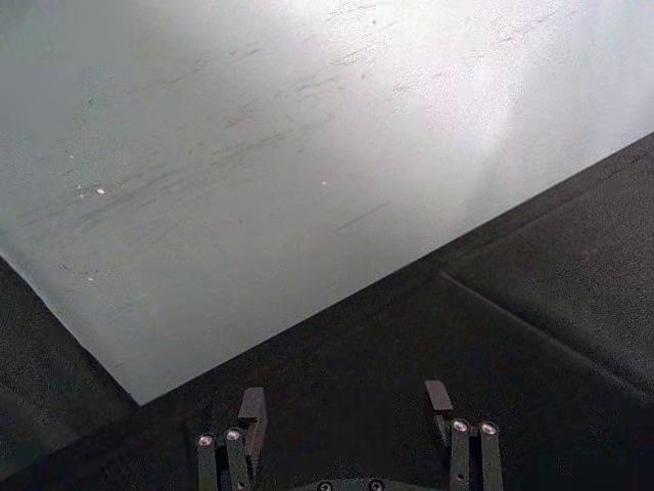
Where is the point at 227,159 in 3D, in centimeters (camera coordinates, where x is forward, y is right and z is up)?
(63.7, -16.0, 12.7)

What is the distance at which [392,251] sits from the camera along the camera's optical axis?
0.794 m

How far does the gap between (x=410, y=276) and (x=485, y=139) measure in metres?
0.479

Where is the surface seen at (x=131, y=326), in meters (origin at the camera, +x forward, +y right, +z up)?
(0.673, -0.332, -0.147)

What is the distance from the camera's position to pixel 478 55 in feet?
2.368

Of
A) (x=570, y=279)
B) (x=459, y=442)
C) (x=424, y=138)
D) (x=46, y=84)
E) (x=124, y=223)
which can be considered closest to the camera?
(x=459, y=442)

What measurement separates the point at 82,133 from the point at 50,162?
6.0 cm

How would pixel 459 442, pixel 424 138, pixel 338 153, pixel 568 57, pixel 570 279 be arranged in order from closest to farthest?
pixel 459 442 → pixel 570 279 → pixel 338 153 → pixel 424 138 → pixel 568 57

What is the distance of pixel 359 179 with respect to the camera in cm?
72.0

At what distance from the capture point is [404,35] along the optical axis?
66.6 cm

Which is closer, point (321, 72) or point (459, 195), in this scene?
point (321, 72)

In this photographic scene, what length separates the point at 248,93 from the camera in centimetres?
61.7

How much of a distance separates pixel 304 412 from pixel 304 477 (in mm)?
54

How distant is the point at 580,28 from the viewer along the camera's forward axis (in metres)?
0.776

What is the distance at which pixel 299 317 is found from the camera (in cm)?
77.2

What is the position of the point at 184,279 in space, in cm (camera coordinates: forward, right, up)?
(67.6, -24.3, -6.8)

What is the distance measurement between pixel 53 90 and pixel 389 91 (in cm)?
50.2

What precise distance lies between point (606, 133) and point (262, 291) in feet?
2.697

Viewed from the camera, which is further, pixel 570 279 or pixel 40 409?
pixel 40 409

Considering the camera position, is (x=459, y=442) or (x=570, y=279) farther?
(x=570, y=279)

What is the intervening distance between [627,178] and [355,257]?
44.3 centimetres

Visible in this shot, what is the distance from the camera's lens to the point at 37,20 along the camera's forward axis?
51.0cm

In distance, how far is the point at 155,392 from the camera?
725 mm
